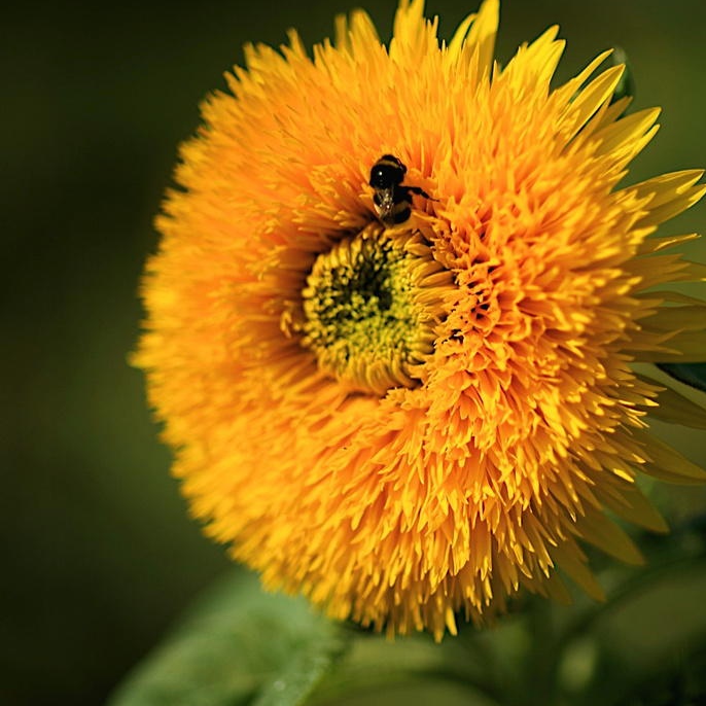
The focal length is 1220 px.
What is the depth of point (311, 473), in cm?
22.9
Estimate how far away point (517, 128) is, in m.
0.210
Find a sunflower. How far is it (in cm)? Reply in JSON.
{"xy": [424, 322], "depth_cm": 23.5}
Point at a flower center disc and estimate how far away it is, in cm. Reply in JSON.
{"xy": [368, 313], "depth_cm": 24.1}
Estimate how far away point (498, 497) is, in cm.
21.2
